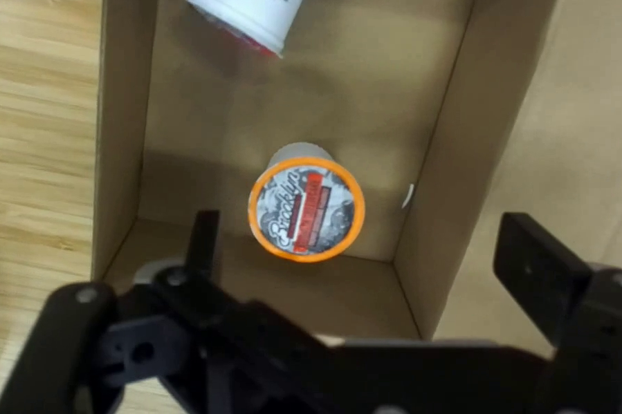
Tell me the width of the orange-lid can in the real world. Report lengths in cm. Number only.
5.0
